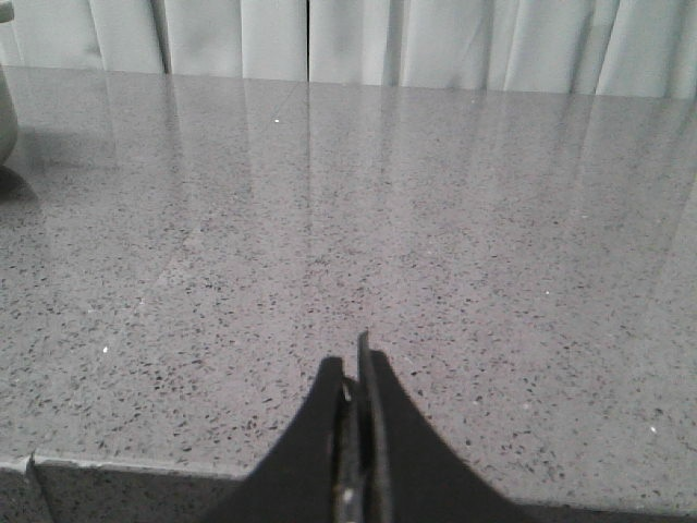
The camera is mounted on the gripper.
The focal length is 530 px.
In terms of distance to the camera, which is greater: point (168, 385) or point (183, 481)? Answer in a sentence.
Answer: Comparing point (183, 481) and point (168, 385), the more distant object is point (168, 385).
Relative to the camera, is point (293, 396) farther off than point (352, 83)? (Y/N)
Answer: N
What depth does the camera see point (547, 384) at? [m] Answer in a sentence.
Answer: The distance between the lens and point (547, 384) is 0.229 m.
Determine the distance from point (547, 384) to point (293, 396). [m] Answer in a sentence.
Answer: The vector from point (547, 384) to point (293, 396) has a length of 0.107 m.
What distance separates point (50, 298) from the camera? [m] Answer in a sentence.
Answer: From where the picture was taken, point (50, 298) is about 0.273 m away.
What's the camera depth reading for point (600, 260)? [m] Answer in a sentence.
Answer: From where the picture was taken, point (600, 260) is about 0.326 m away.
